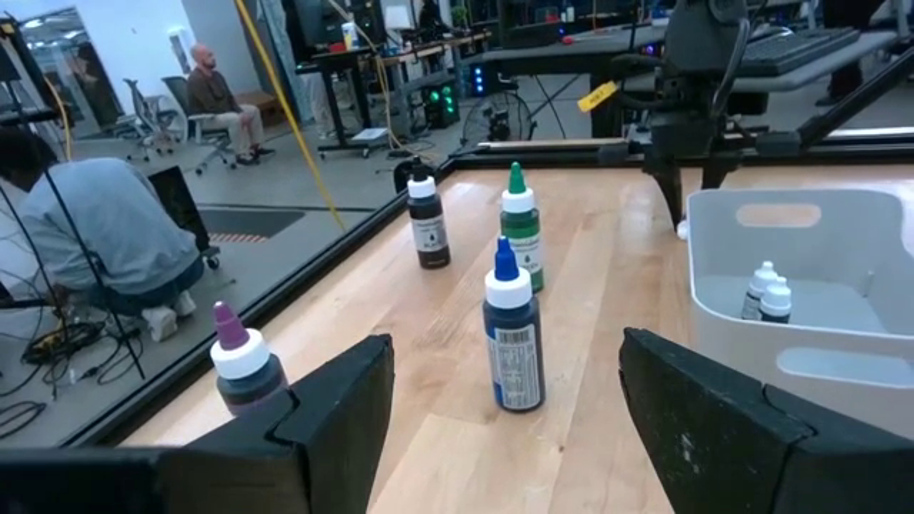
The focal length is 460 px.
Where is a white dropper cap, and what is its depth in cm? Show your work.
Location: (509, 286)
Endpoints: (509, 243), (509, 309)
Apparent span = 309 - 243 = 66 px
Physical span ≈ 3.8 cm
Distance from the camera = focal length × physical span / apparent span = 460 × 3.8 / 66 = 26.5 cm
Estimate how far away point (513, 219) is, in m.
0.397
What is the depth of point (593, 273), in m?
0.447
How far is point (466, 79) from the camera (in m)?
4.362
